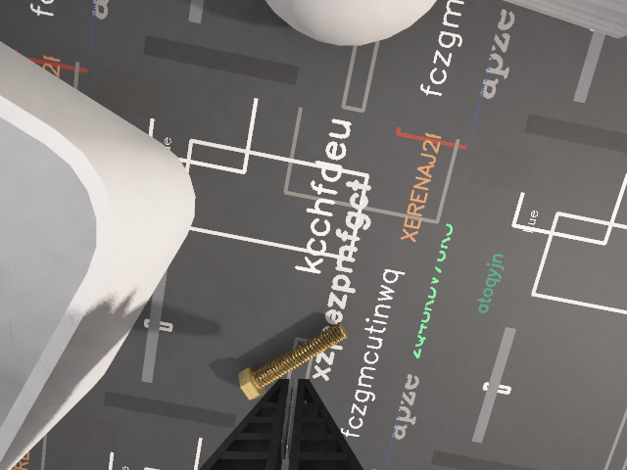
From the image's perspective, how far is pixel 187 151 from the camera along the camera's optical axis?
16.7 cm

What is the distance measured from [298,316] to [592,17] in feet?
0.540

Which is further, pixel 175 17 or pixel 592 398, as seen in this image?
pixel 592 398

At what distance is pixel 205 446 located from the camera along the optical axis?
191 millimetres

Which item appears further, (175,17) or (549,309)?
(549,309)

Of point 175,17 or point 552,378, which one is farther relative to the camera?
point 552,378

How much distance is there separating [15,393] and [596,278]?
26.2 cm

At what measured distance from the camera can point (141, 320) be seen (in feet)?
0.591

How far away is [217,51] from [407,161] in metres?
0.089

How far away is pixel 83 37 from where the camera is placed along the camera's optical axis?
0.159 m

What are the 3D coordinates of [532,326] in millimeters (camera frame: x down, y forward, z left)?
(41, 179, -98)

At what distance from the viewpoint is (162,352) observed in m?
0.183

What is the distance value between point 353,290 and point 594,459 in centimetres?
14.4

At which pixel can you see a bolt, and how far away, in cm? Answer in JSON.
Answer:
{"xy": [288, 361], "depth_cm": 17.3}

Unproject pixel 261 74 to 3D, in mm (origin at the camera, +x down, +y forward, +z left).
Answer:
(-65, 161, 21)

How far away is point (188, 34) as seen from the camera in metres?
0.159

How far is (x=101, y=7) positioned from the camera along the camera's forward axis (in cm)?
15.7

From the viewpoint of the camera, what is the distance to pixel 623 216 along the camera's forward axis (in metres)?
0.170
